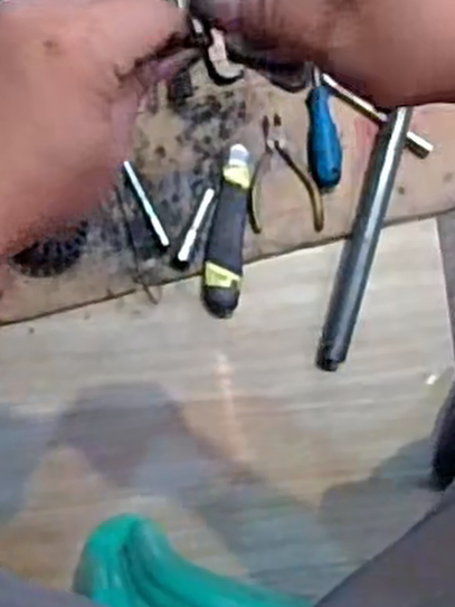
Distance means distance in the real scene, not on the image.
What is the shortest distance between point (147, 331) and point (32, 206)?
54.4 centimetres

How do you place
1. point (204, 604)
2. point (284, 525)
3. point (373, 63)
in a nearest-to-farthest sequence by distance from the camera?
point (373, 63)
point (204, 604)
point (284, 525)

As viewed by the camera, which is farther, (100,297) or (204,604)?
(100,297)

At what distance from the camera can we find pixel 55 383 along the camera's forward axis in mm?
858

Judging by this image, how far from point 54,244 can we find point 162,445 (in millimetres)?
222

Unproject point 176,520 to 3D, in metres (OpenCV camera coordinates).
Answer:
(-0.050, 0.210, 0.848)

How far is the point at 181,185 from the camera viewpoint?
0.88 m

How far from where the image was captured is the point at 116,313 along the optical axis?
2.855ft

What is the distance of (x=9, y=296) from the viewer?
85.2cm

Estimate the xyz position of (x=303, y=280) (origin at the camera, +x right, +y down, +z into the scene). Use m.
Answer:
(0.074, -0.022, 0.888)

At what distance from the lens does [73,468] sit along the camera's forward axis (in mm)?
848

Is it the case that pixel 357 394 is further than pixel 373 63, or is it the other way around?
pixel 357 394

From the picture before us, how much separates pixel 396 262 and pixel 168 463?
0.31 m

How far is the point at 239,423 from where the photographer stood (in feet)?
2.85

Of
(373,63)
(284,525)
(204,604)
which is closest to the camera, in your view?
(373,63)

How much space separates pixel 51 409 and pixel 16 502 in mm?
95

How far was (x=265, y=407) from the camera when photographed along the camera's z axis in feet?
2.86

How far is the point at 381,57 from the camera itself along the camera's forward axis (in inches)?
12.85

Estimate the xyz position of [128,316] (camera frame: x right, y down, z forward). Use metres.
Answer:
(-0.099, 0.014, 0.871)

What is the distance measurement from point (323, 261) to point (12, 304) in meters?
0.31

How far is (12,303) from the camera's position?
0.85 metres

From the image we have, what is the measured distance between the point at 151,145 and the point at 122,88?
56.2 centimetres
